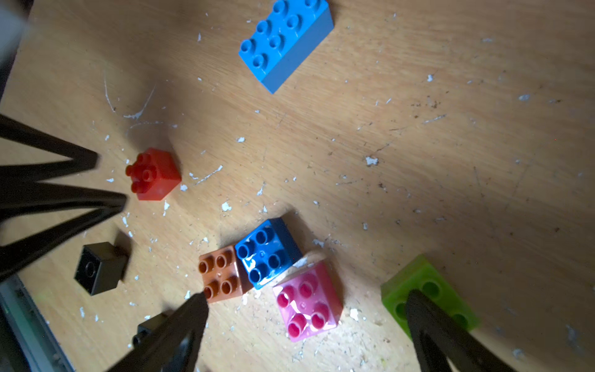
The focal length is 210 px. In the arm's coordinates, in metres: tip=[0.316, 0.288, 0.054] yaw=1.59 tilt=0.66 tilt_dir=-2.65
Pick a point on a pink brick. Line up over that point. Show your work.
Pink brick: at (307, 300)
Spot straight below the gripper: (318, 282)
Gap right in the image: about -0.006 m
Gap up in the image: about -0.010 m
Image right, in the arm's axes = (cos(yaw), sin(yaw)) = (cos(1.59), sin(1.59)) = (-0.019, 1.000)
Image up, in the arm's axes = (-sin(yaw), cos(yaw)) = (-1.000, -0.019)
Move = gap right * image right + gap up * image up = -0.006 * (-0.019, 1.000) + (-0.010) * (-1.000, -0.019) = (0.010, -0.006) m
Target = tip + move = (0.316, 0.288) + (0.010, -0.006) = (0.326, 0.282) m
Length of the move = sqrt(0.010^2 + (-0.006)^2) = 0.012 m
Already lined up (within 0.02 m)? 0.012 < 0.02, so yes
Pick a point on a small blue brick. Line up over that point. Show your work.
Small blue brick: at (266, 252)
Spot straight below the gripper: (318, 282)
Gap right in the image: about -0.034 m
Gap up in the image: about 0.014 m
Image right, in the arm's axes = (cos(yaw), sin(yaw)) = (cos(1.59), sin(1.59)) = (-0.019, 1.000)
Image up, in the arm's axes = (-sin(yaw), cos(yaw)) = (-1.000, -0.019)
Move = gap right * image right + gap up * image up = -0.034 * (-0.019, 1.000) + 0.014 * (-1.000, -0.019) = (-0.013, -0.034) m
Target = tip + move = (0.316, 0.288) + (-0.013, -0.034) = (0.303, 0.254) m
Length of the move = sqrt((-0.013)^2 + (-0.034)^2) = 0.036 m
Already lined up (within 0.02 m)? 0.036 >= 0.02, so no
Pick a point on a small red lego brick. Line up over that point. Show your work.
Small red lego brick: at (153, 174)
Spot straight below the gripper: (318, 282)
Gap right in the image: about -0.139 m
Gap up in the image: about 0.066 m
Image right, in the arm's axes = (cos(yaw), sin(yaw)) = (cos(1.59), sin(1.59)) = (-0.019, 1.000)
Image up, in the arm's axes = (-sin(yaw), cos(yaw)) = (-1.000, -0.019)
Move = gap right * image right + gap up * image up = -0.139 * (-0.019, 1.000) + 0.066 * (-1.000, -0.019) = (-0.063, -0.140) m
Target = tip + move = (0.316, 0.288) + (-0.063, -0.140) = (0.253, 0.148) m
Length of the move = sqrt((-0.063)^2 + (-0.140)^2) = 0.154 m
Already lined up (within 0.02 m)? 0.154 >= 0.02, so no
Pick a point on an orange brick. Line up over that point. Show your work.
Orange brick: at (220, 274)
Spot straight below the gripper: (318, 282)
Gap right in the image: about -0.069 m
Gap up in the image: about -0.003 m
Image right, in the arm's axes = (cos(yaw), sin(yaw)) = (cos(1.59), sin(1.59)) = (-0.019, 1.000)
Image up, in the arm's axes = (-sin(yaw), cos(yaw)) = (-1.000, -0.019)
Move = gap right * image right + gap up * image up = -0.069 * (-0.019, 1.000) + (-0.003) * (-1.000, -0.019) = (0.004, -0.069) m
Target = tip + move = (0.316, 0.288) + (0.004, -0.069) = (0.320, 0.219) m
Length of the move = sqrt(0.004^2 + (-0.069)^2) = 0.069 m
Already lined up (within 0.02 m)? 0.069 >= 0.02, so no
